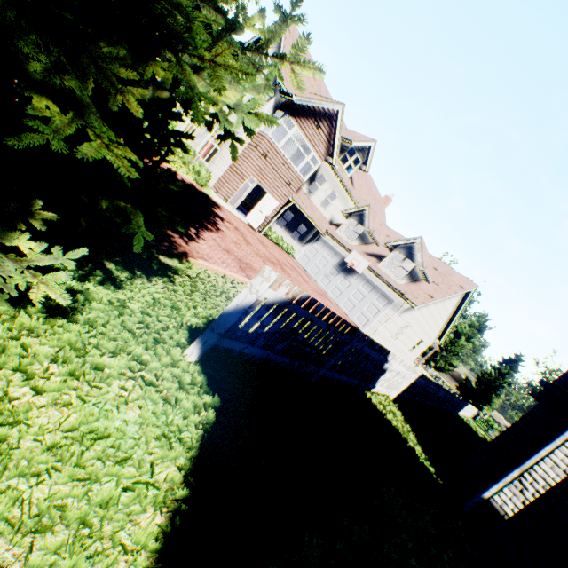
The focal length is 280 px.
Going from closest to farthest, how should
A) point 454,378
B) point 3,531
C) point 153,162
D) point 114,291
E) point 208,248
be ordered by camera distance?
point 3,531 < point 114,291 < point 153,162 < point 208,248 < point 454,378

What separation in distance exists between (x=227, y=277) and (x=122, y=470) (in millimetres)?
6398

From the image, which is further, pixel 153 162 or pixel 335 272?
pixel 335 272

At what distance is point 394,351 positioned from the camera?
2167 centimetres

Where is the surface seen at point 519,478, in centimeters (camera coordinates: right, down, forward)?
(447, 369, 538)

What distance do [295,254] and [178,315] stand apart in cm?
2083

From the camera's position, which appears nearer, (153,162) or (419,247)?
(153,162)

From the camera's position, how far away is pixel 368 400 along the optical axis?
7422 millimetres

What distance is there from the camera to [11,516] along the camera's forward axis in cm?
151

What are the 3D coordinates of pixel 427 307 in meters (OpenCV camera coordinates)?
(9.81, 1.61, 19.44)

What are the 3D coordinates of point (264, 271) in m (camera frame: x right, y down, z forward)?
(-0.21, -0.14, 3.01)

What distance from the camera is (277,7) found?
90.1 inches

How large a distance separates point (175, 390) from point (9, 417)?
3.76ft

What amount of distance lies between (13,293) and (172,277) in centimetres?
385

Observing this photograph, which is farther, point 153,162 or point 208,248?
point 208,248

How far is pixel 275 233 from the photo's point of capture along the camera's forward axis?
70.6ft

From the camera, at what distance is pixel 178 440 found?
2.48 meters

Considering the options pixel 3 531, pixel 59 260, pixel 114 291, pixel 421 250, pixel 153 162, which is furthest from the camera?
pixel 421 250

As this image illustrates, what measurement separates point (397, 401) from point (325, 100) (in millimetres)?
15754

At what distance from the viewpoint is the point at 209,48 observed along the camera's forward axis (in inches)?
105

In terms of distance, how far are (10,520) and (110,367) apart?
3.74 feet

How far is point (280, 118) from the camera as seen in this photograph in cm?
1602

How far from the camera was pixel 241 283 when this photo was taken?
864cm
